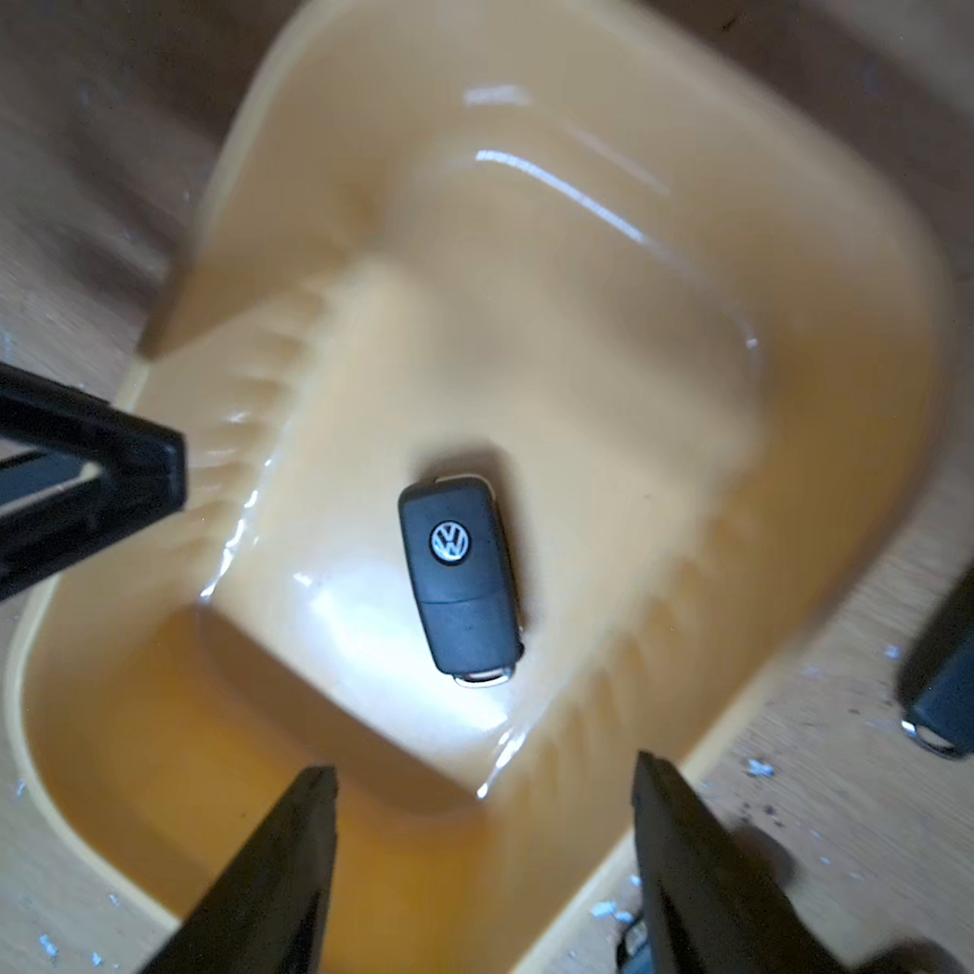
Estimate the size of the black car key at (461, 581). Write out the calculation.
Physical size ≈ 6.9 cm
Opposite edges: (442, 480), (482, 685)
Apparent size = √((482 - 442)² + (685 - 480)²) = 209 px
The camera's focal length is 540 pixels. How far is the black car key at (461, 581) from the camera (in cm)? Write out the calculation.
Distance = focal length × physical size / apparent size = 540 × 6.9 / 209 = 17.8 cm
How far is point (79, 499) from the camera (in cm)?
9.2
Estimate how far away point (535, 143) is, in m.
0.17
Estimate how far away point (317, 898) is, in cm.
9.4
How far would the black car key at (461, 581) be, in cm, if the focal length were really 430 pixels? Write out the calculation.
Distance = focal length × physical size / apparent size = 430 × 6.9 / 209 = 14.2 cm
